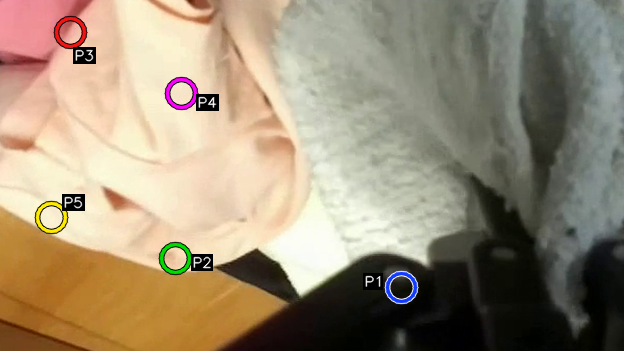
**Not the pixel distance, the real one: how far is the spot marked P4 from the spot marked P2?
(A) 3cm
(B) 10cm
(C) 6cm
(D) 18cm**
B

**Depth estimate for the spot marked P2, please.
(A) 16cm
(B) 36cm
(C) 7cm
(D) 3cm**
B

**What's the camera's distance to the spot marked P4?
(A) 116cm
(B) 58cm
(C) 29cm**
C

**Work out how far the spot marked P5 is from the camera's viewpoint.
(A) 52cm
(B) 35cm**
B

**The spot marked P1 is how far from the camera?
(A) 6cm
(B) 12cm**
B

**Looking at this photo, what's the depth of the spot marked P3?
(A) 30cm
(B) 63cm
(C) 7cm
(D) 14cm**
A

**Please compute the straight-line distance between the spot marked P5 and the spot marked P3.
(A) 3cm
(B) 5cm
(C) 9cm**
C

